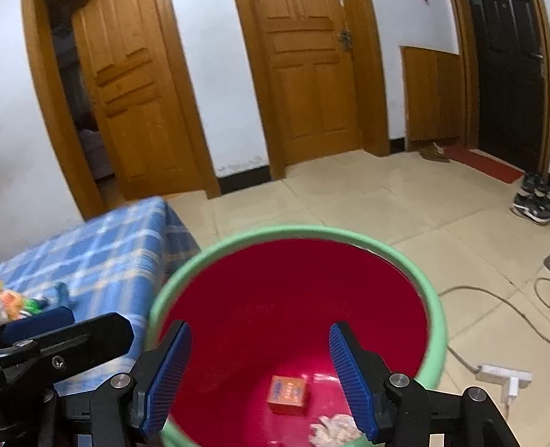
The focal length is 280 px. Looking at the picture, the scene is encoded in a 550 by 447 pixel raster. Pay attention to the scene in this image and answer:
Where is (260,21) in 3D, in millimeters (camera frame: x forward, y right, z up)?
(1563, -78, 1410)

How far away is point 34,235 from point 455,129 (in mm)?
3593

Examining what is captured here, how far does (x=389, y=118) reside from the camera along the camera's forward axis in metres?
1.942

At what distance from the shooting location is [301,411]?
0.318m

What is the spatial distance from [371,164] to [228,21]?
53.98 inches

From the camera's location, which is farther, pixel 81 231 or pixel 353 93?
pixel 353 93

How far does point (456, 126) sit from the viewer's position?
2065mm

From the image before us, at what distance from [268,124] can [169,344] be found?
1777 millimetres

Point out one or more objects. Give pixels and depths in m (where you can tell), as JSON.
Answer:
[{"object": "power strip", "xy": [504, 375]}, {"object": "crumpled paper wad", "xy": [333, 430], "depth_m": 0.276}, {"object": "orange box", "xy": [288, 393], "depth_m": 0.328}, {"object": "blue plaid cloth", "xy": [111, 251], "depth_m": 0.304}]

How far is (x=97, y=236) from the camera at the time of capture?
35.3 centimetres

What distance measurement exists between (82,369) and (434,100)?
2571 mm

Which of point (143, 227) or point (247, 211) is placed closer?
point (143, 227)

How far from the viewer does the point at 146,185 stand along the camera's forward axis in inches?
80.63

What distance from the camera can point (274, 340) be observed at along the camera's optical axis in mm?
358

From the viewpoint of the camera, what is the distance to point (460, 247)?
100.6cm

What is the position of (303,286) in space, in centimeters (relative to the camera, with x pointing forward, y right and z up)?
(31.7, 3.4, -7.3)

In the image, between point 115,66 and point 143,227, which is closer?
point 143,227

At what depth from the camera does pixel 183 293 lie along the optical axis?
0.854ft
